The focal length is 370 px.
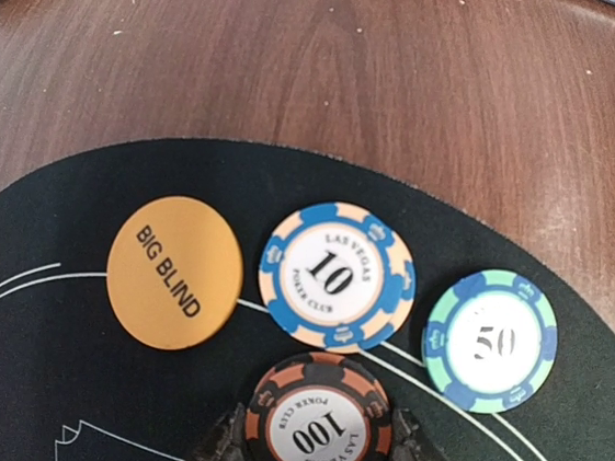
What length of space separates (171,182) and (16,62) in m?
0.167

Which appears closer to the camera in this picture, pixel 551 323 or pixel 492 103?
pixel 551 323

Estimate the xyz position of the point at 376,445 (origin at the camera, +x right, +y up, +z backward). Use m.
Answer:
(0.018, -0.056, -0.084)

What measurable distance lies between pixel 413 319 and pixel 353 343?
19mm

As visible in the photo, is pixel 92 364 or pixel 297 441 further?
pixel 92 364

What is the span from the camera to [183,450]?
99 millimetres

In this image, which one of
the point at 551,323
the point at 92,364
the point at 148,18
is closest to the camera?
the point at 551,323

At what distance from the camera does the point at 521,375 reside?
0.279ft

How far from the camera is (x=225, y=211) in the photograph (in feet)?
0.377

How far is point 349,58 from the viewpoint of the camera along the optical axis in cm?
12.5

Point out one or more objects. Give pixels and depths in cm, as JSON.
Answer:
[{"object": "black mat", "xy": [52, 389], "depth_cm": 11.1}]

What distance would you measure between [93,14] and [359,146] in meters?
0.171

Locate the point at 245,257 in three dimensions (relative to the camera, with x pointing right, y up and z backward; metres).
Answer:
(-0.019, -0.008, -0.110)

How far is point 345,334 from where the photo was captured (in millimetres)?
96

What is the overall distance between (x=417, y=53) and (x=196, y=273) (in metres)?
0.109

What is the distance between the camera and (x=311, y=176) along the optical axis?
11.3 cm

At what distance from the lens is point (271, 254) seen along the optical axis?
0.103 m

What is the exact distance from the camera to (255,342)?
0.104 metres
